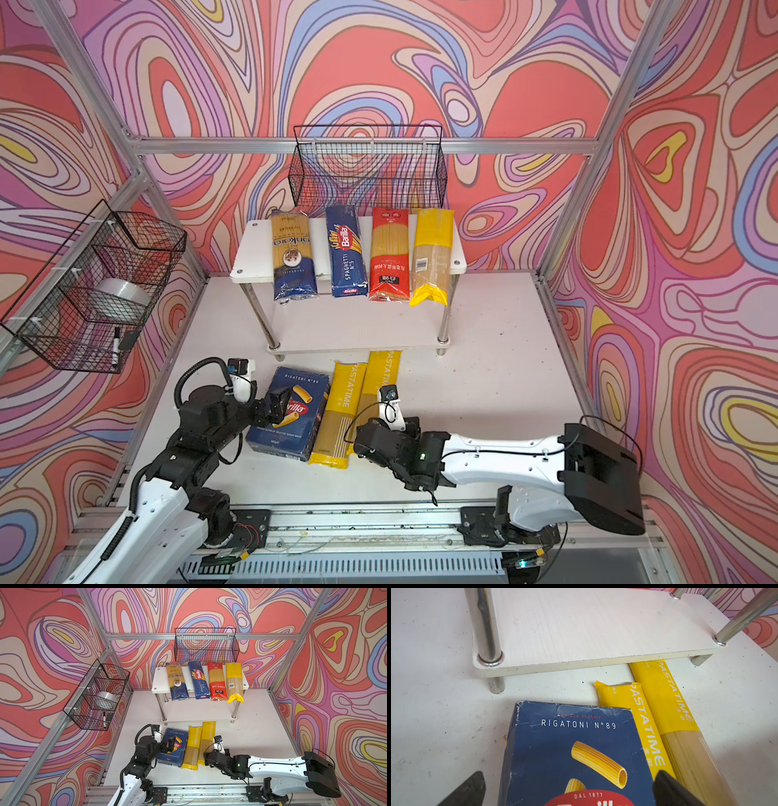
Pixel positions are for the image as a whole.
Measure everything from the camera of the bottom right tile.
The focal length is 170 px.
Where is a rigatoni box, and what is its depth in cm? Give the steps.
Pixel: (574, 759)
Opposite edges: (502, 770), (650, 770)
Size in the image = 650 - 502 = 148 px
True size ≈ 14.7 cm
Depth = focal length · true size / size in the image = 170 · 14.7 / 148 = 16.9 cm
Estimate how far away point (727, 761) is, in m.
0.287
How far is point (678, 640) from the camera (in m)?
0.333
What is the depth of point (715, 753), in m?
0.290
